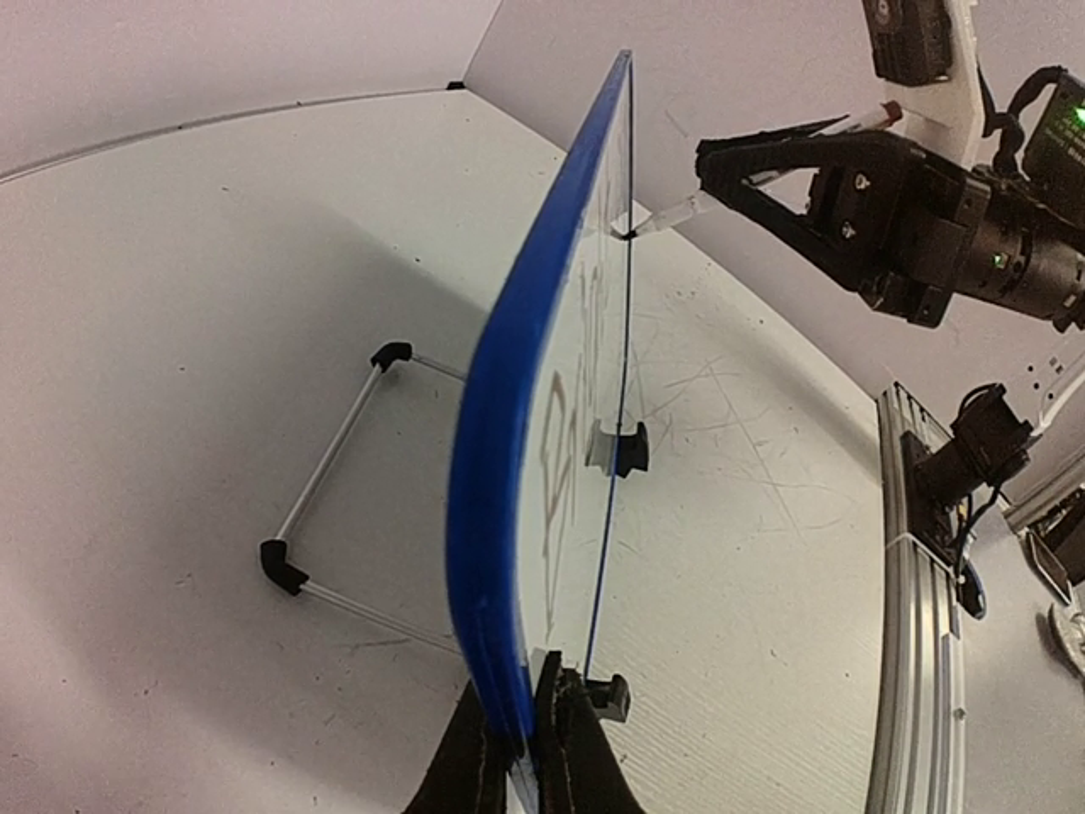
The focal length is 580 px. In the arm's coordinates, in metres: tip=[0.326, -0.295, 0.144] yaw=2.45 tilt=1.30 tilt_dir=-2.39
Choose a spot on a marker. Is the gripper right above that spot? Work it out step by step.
Marker: at (887, 114)
Going straight down, the gripper lands at: (372, 781)
Error right in the image ≈ 0.108 m
Error up in the image ≈ 0.183 m
Image right, in the arm's axes = (cos(yaw), sin(yaw)) = (cos(2.45), sin(2.45)) = (-0.770, 0.638)
Image up, in the arm's axes = (-sin(yaw), cos(yaw)) = (-0.638, -0.770)
Move = error right × image right + error up × image up = 0.108 × (-0.770, 0.638) + 0.183 × (-0.638, -0.770) = (-0.200, -0.072) m
New position = tip + move = (0.326, -0.295) + (-0.200, -0.072) = (0.126, -0.367) m
Length of the move = √((-0.200)² + (-0.072)²) = 0.213 m
Lined up (within 0.02 m)? 0.213 ≥ 0.02, so no
